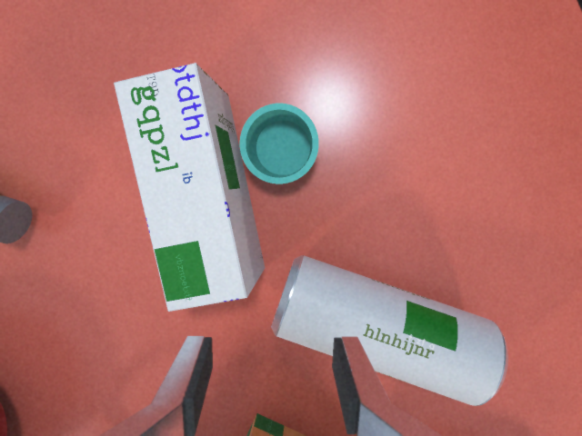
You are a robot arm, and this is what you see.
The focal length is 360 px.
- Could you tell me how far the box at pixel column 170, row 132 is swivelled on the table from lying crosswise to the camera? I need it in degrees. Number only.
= 79
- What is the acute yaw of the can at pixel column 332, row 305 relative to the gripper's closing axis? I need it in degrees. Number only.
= 17
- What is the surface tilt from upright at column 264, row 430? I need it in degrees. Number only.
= 0
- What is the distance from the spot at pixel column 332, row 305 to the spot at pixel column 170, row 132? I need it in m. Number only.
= 0.128
